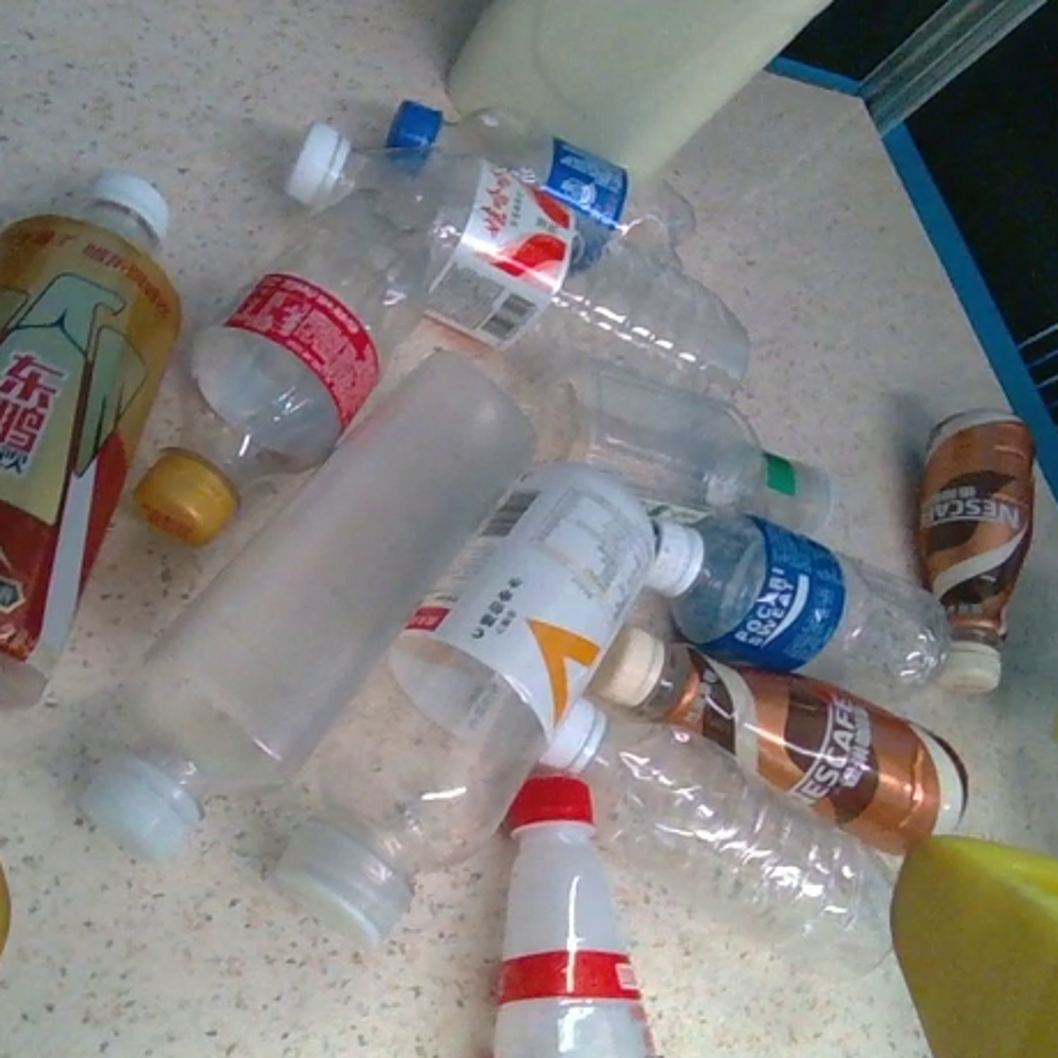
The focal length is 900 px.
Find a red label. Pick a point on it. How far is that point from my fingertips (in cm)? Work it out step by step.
Where the fingertips would meet: at (445, 881), depth ≈ 9.3 cm
Red label: at (291, 312), depth ≈ 30.7 cm
Forward = object depth - fingertip depth = 30.7 - 9.3 = 21.4 cm
Right of the fingertips ≈ -5.0 cm
Down from the fingertips ≈ -11.6 cm
Total distance = √(forward² + right² + down²) = √(21.4² + (-5.0)² + (-11.6)²) = 24.8 cm
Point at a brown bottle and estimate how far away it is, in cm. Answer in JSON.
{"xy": [978, 459], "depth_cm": 51.4}
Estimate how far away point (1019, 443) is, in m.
0.515
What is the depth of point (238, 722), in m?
0.252
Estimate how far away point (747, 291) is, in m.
0.555
